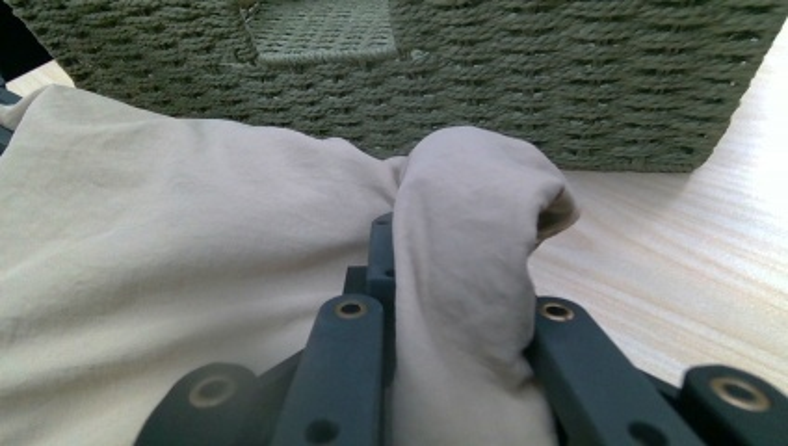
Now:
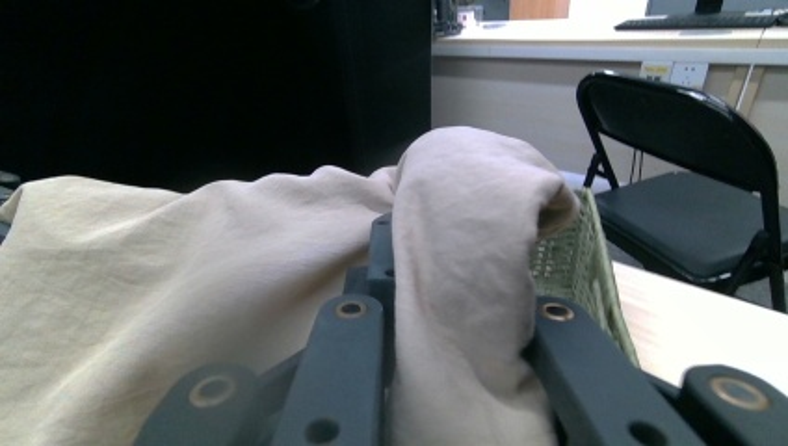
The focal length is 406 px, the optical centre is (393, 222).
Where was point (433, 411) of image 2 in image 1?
moved
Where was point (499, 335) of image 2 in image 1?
moved
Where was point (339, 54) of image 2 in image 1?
out of view
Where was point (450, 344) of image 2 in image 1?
moved
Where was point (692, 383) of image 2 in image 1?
on the gripper
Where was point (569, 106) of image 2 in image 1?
out of view
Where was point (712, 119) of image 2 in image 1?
out of view
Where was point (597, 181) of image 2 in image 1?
out of view
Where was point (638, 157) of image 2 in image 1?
out of view
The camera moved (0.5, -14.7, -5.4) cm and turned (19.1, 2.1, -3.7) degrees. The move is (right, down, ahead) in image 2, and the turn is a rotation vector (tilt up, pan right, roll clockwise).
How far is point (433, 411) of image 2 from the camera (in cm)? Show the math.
Same point in image 1: it moved, so can't triangulate
Estimated depth ~ 6.6 cm
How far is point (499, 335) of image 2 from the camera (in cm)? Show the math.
Same point in image 1: it moved, so can't triangulate
Estimated depth ~ 7.2 cm
